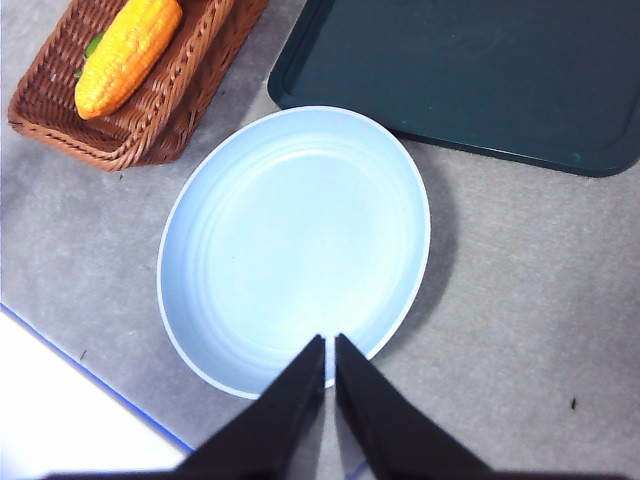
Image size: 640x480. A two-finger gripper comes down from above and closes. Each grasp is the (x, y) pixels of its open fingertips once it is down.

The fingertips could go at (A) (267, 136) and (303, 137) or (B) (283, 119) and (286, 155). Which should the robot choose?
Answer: B

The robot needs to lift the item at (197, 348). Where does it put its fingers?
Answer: [[308, 162], [339, 97]]

